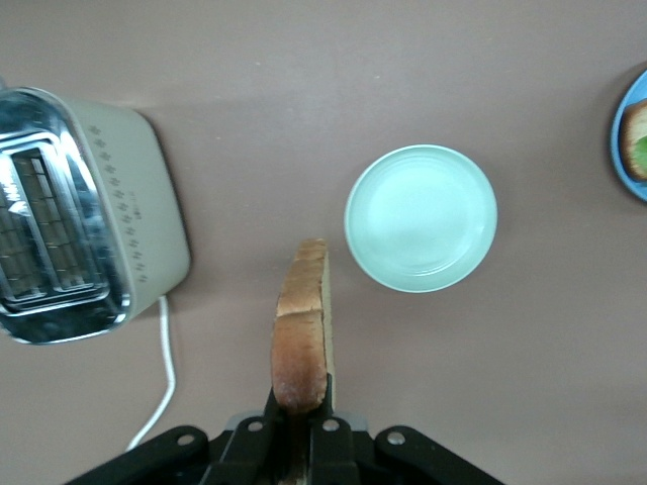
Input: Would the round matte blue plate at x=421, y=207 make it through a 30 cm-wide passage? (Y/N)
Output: Y.
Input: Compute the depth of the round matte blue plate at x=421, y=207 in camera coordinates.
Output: 53.6 cm.
